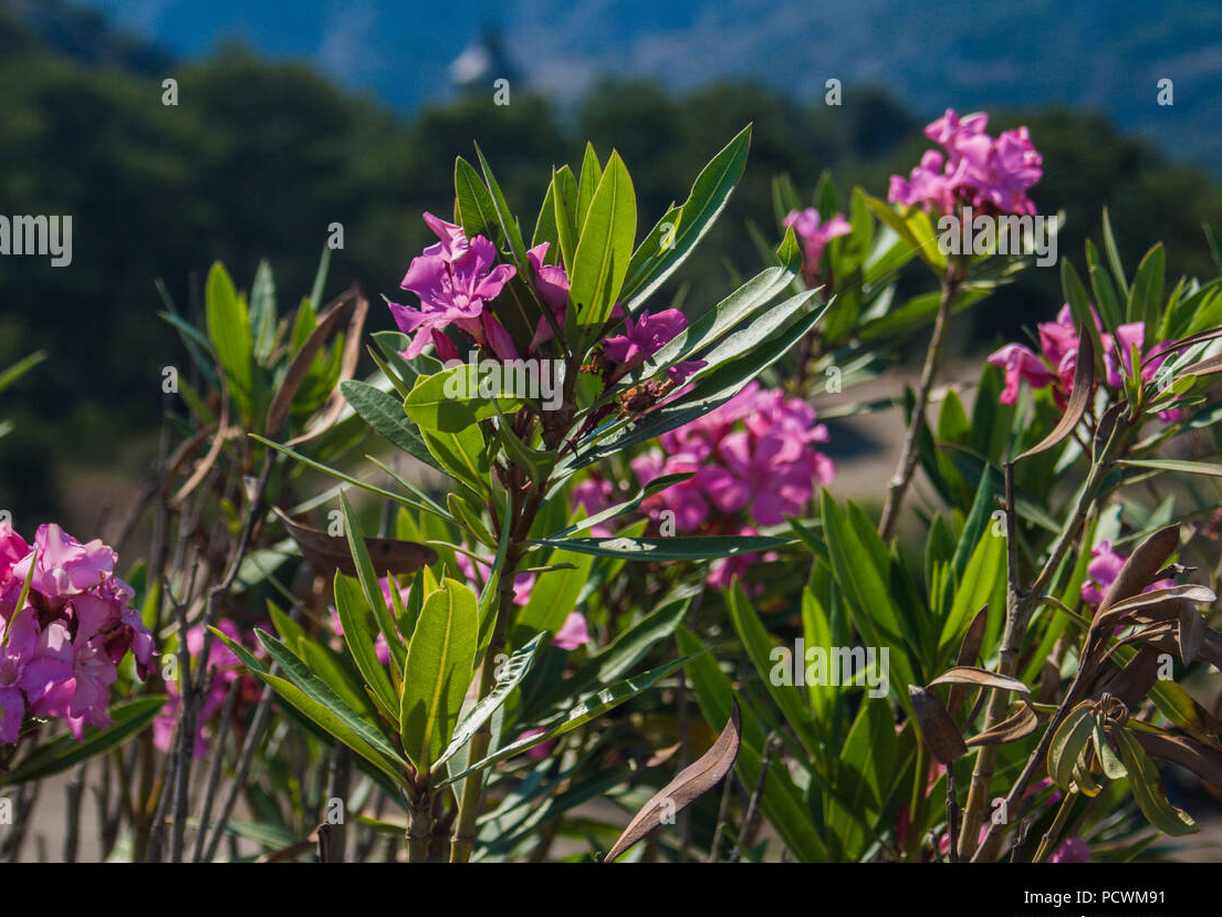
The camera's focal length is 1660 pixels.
(1) Q: distance between the pink flower cluster seen at [19, 627] and the narrow lanceolate leaf seen at [671, 548] in mm?
Solution: ~261 millimeters.
(2) Checking: how far is the brown dried leaf seen at [683, 788] from my camera right now in mm?
Solution: ~638 millimeters.
(3) Check the photo: how much farther is the surface at [871, 779] than the surface at [660, 384] in mm?
Solution: ~129 millimeters.
